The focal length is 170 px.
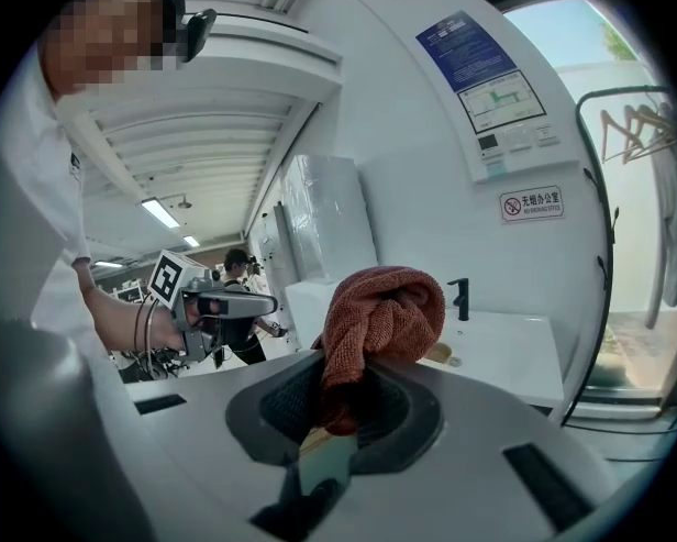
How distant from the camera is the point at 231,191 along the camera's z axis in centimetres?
242.4

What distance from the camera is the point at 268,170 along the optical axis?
1891 mm

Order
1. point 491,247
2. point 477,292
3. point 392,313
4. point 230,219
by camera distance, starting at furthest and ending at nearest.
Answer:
point 230,219 > point 477,292 > point 491,247 > point 392,313

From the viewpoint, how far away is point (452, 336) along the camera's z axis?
1.672 feet

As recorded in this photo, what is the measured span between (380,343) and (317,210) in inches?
30.96

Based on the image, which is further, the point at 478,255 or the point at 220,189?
the point at 220,189

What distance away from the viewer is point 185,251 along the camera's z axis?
13.180 ft

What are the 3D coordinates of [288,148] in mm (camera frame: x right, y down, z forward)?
(-549, -1343, 1543)

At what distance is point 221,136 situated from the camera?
1.207 meters

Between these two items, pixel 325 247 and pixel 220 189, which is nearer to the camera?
pixel 325 247

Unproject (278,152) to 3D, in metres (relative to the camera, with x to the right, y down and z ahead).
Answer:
(-0.666, -1.322, 1.556)

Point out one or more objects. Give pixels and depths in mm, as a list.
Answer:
- dark tap (459, 298): 580 mm

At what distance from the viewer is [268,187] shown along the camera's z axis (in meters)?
2.294

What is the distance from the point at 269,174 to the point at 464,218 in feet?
7.420

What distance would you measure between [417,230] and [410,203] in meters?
0.136

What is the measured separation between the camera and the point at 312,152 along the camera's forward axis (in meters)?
1.248

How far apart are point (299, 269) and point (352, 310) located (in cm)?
109.3

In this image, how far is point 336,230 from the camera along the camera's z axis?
84.7 cm
